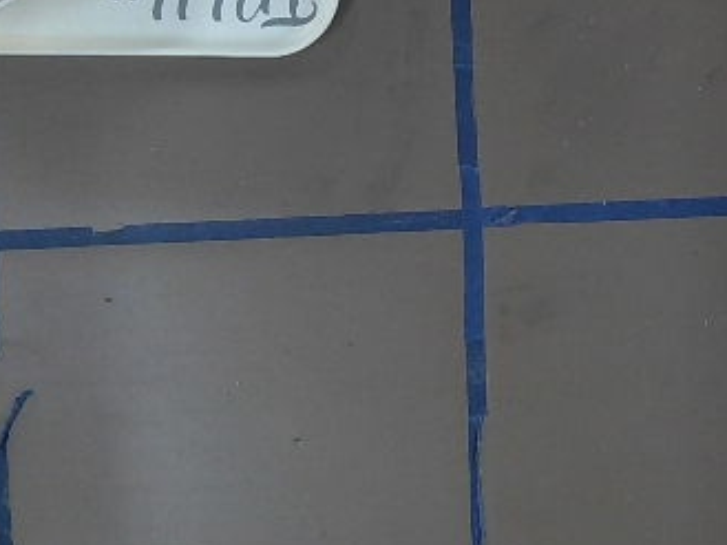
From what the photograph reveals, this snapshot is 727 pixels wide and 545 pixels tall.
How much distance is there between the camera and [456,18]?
1.652ft

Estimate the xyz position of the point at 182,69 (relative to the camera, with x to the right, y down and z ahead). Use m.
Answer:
(-0.090, -0.101, 0.510)

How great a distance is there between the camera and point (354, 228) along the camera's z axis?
0.519 meters

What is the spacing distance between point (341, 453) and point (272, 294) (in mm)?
89

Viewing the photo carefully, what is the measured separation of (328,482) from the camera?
53.7cm

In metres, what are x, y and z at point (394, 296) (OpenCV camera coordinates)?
(0.016, 0.012, 0.523)

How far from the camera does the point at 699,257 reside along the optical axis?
51.6 centimetres

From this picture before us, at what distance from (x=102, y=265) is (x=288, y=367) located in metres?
0.106

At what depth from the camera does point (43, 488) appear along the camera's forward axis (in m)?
0.537

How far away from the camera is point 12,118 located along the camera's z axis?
51.5cm

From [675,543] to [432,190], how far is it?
224 millimetres

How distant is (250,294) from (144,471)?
0.345 ft

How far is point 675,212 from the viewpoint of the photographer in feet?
1.684

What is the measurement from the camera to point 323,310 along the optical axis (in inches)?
20.67

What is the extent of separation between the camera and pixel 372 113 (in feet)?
1.677

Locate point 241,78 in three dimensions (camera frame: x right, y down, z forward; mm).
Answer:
(-60, -97, 510)

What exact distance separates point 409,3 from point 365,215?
0.108 m

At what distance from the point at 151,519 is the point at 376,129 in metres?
0.230
